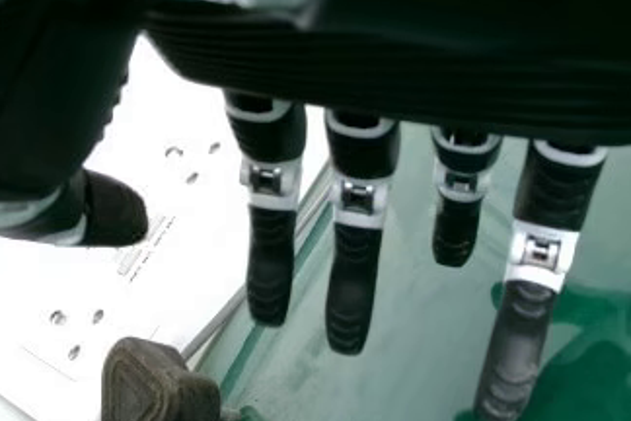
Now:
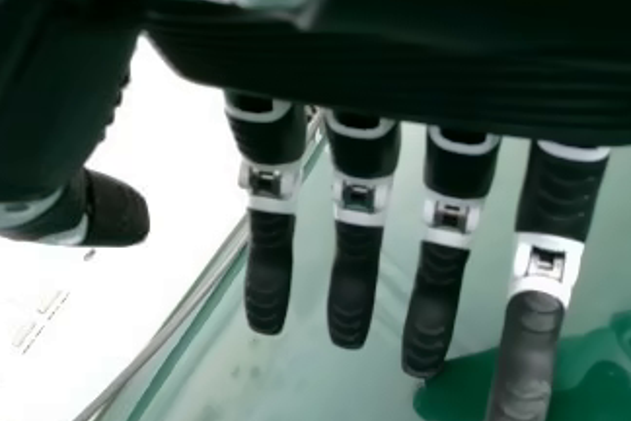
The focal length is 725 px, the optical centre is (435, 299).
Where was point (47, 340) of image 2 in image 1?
[153, 268]
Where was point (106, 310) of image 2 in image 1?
[211, 236]
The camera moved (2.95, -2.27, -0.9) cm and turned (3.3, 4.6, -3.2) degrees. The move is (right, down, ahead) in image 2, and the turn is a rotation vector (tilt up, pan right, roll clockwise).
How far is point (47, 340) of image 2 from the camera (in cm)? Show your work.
Match in image 1: (153, 268)
Lens distortion: too large to triangulate
Depth ≈ 30.9 cm
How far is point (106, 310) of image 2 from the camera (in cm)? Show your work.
Match in image 1: (211, 236)
Lens distortion: too large to triangulate
Depth ≈ 32.9 cm
